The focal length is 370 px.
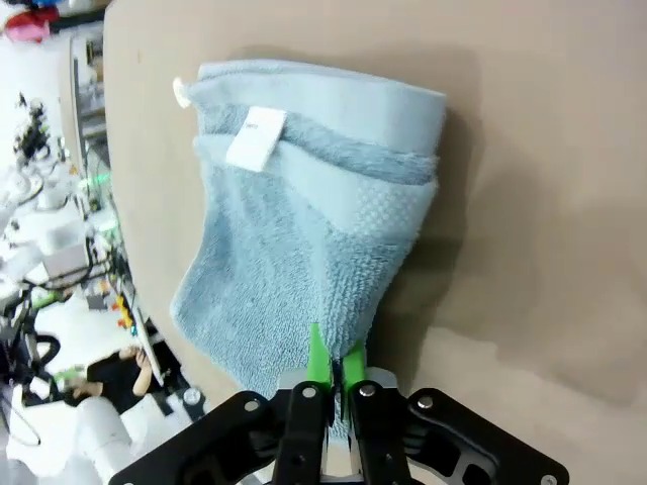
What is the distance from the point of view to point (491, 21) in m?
0.092

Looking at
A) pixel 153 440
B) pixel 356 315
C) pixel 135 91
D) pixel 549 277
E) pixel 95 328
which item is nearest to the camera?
pixel 549 277

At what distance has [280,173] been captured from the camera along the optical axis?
15.8cm

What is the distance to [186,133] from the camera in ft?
0.914

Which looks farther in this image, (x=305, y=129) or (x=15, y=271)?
(x=15, y=271)

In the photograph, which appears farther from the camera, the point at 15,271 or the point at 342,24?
the point at 15,271

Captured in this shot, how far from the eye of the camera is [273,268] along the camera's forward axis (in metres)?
0.190

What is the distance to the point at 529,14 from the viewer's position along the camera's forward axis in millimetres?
82

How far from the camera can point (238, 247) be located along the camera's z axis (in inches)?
8.28

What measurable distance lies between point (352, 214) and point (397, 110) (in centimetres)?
3.8

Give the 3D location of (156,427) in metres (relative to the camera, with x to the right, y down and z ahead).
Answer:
(-0.341, 0.363, 0.630)

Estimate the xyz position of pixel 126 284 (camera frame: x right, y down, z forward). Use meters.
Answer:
(-0.980, 0.177, 1.641)

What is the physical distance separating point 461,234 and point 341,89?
0.220 ft

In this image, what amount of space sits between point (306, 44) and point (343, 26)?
24mm

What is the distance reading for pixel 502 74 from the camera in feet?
0.316

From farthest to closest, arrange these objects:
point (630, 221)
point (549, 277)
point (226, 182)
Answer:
point (226, 182) → point (549, 277) → point (630, 221)

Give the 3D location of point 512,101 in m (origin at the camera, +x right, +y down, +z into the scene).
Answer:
(0.058, -0.046, 0.098)

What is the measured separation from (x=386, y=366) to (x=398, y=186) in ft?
0.345

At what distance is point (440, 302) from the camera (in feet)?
0.470

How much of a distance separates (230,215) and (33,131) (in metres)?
1.658

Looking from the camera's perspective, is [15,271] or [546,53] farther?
[15,271]

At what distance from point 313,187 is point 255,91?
61mm

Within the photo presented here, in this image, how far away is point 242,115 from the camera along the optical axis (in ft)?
0.566
